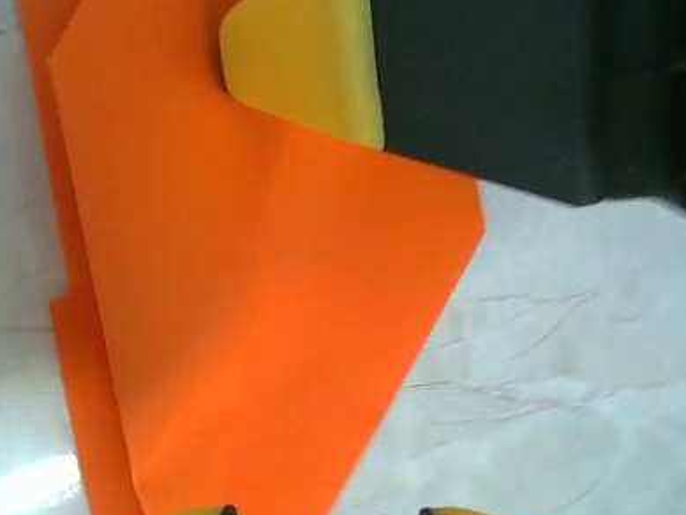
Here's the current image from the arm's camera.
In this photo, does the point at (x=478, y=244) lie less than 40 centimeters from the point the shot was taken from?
yes
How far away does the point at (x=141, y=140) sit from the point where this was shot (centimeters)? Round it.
13 centimeters
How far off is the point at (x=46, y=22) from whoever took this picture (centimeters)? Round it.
11 centimeters
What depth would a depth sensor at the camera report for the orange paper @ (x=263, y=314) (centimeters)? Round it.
15 centimeters
